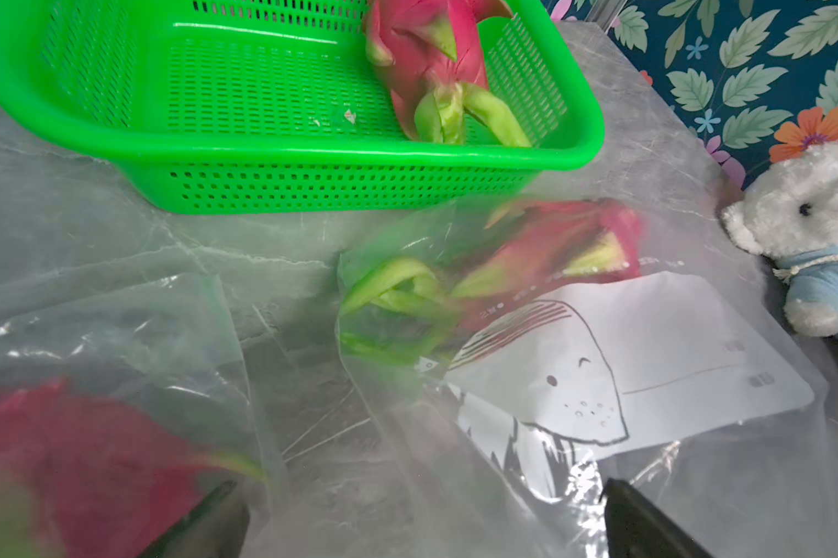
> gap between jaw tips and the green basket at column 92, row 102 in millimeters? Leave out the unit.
292
